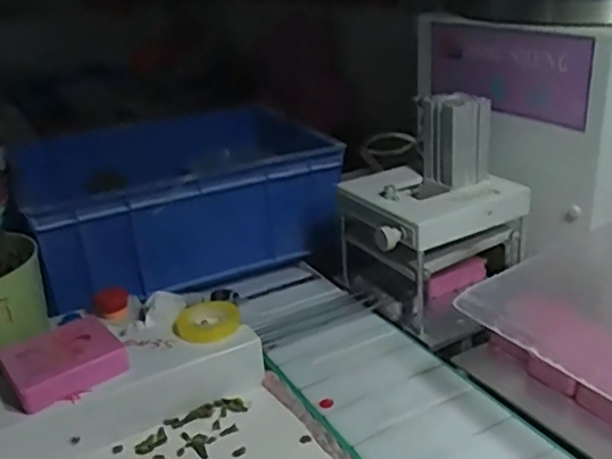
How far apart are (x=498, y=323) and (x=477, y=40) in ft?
1.086

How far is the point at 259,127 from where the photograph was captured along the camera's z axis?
3.375 ft

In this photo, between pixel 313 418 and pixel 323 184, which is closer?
pixel 313 418

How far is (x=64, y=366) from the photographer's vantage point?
0.462m

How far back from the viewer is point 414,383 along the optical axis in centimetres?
51.0

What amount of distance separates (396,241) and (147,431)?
249 millimetres

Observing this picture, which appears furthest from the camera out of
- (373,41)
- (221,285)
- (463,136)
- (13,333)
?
(373,41)

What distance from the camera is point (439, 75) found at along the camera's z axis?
2.293 feet

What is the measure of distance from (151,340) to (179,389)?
0.050m

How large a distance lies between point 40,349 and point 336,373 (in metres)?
0.228

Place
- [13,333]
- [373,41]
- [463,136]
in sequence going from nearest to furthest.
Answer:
[13,333], [463,136], [373,41]

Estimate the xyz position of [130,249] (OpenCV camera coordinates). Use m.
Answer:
(-0.183, 0.021, 0.673)

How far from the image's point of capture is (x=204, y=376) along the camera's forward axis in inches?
19.77

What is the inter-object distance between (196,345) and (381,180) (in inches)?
9.64

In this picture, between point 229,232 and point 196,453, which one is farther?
point 229,232

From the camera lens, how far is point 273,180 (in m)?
0.688

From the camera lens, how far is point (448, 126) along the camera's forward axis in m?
0.582

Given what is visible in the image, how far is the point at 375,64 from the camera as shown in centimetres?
152.7

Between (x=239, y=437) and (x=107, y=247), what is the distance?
26.8 centimetres

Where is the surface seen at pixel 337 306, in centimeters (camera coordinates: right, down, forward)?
(3.0, 7.4, 62.2)

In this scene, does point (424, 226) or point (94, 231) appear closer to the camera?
point (424, 226)

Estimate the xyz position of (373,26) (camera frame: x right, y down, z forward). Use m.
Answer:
(0.155, -0.464, 1.481)

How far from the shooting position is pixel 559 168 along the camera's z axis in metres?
0.583
